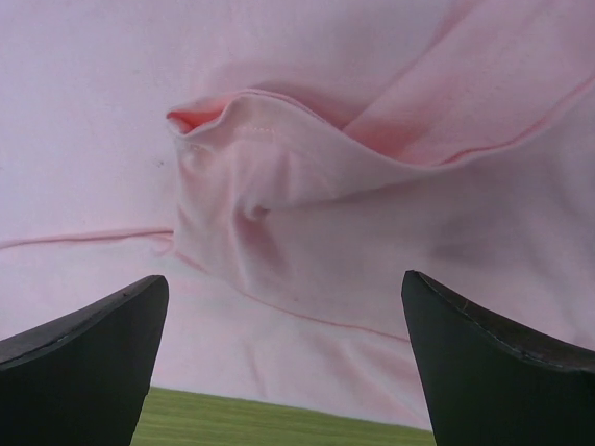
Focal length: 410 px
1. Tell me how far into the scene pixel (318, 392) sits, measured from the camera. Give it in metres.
0.221 metres
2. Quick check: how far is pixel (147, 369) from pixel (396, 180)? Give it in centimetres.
10.8 centimetres
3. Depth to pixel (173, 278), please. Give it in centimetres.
22.1 centimetres
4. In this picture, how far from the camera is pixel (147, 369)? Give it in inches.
5.0 inches
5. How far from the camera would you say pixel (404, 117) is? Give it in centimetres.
14.5 centimetres
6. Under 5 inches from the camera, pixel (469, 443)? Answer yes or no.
yes
